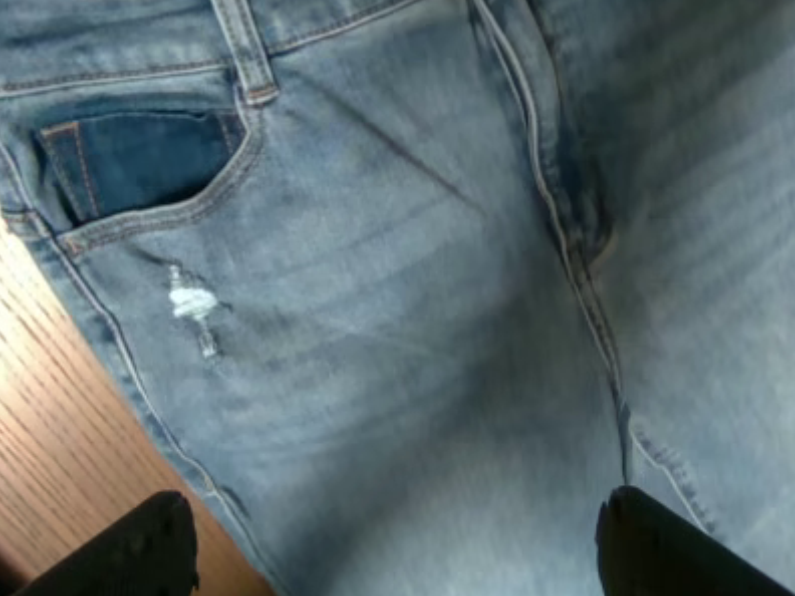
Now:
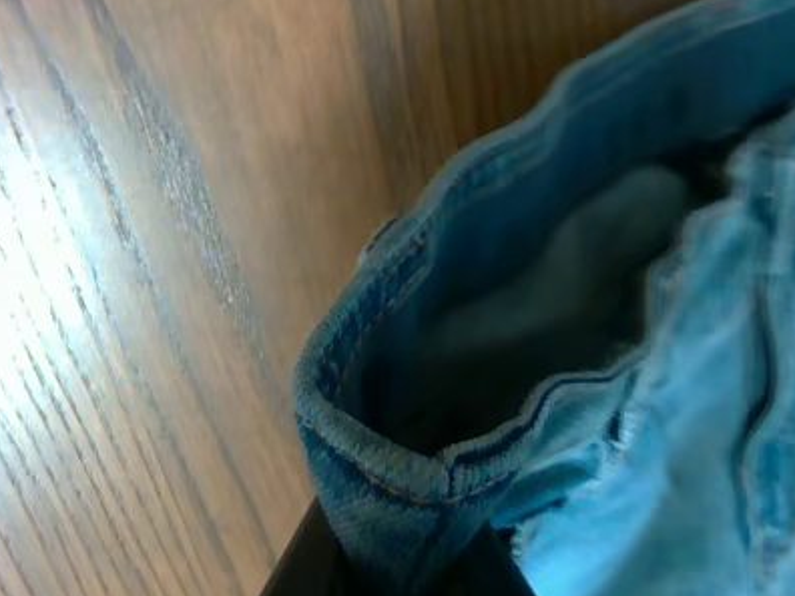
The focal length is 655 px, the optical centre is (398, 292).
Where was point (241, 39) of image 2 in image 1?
out of view
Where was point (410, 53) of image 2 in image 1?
out of view
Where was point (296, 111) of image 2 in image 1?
out of view
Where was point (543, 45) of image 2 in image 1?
out of view
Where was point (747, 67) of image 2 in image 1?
out of view
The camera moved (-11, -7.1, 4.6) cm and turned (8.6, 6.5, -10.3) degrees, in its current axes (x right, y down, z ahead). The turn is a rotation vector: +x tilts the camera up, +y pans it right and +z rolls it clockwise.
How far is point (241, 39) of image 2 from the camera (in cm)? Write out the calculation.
Match in image 1: out of view, so can't triangulate
Estimated depth ≈ 17.0 cm
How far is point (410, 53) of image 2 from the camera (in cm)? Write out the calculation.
Match in image 1: out of view, so can't triangulate
Estimated depth ≈ 18.3 cm
